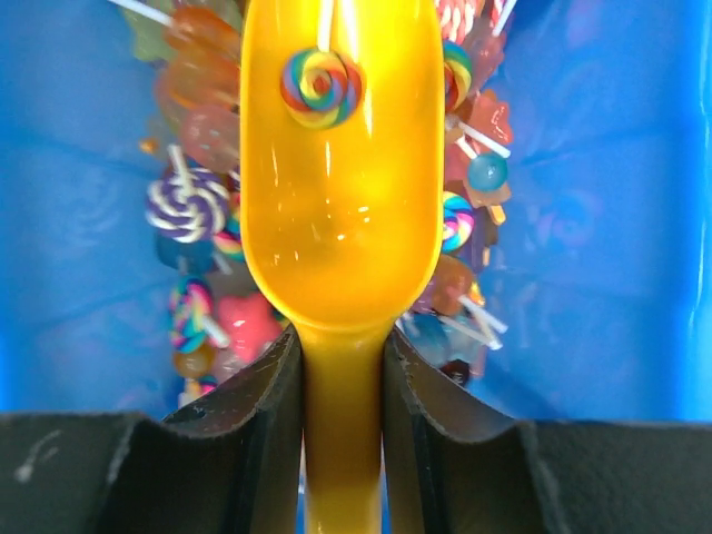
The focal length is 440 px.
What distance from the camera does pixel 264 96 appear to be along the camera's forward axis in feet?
0.41

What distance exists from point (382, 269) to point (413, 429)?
5.8 centimetres

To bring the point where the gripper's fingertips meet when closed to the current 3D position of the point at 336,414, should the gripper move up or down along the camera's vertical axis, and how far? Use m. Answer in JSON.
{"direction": "down", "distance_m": 0.018}

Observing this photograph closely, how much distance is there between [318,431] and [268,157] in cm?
7.8

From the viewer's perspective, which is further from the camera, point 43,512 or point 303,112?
point 303,112

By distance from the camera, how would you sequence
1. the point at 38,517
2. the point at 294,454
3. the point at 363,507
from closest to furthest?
the point at 38,517, the point at 294,454, the point at 363,507

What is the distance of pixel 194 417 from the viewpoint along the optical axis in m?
0.07

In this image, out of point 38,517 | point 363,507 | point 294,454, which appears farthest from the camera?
point 363,507

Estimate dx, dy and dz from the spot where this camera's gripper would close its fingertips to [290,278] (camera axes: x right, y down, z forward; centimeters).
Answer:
(-1.4, -1.8, -2.8)

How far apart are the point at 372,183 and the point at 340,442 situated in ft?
0.23

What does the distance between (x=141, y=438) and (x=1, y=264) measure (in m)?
0.18

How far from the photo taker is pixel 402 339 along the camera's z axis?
0.12 metres

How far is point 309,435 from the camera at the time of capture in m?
0.12

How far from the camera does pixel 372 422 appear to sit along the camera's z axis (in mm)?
118

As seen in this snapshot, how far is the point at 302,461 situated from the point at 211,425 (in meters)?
0.06

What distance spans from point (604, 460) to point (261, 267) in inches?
4.03

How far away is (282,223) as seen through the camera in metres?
0.12

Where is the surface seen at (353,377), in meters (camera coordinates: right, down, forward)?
(-0.001, 0.028, 0.116)

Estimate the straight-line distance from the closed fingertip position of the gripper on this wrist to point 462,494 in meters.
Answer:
0.10

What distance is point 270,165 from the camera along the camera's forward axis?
0.414 feet

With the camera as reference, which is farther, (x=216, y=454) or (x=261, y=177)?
(x=261, y=177)

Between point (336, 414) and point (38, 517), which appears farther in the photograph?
point (336, 414)

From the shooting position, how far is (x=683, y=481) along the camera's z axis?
0.03 m

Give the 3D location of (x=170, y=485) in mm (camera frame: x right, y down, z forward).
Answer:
(-17, 19, 39)

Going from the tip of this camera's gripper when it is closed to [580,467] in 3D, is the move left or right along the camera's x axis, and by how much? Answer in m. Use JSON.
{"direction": "right", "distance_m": 0.020}

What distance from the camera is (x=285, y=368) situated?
0.10 m

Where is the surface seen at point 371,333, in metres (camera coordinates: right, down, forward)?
(0.004, 0.017, 0.117)
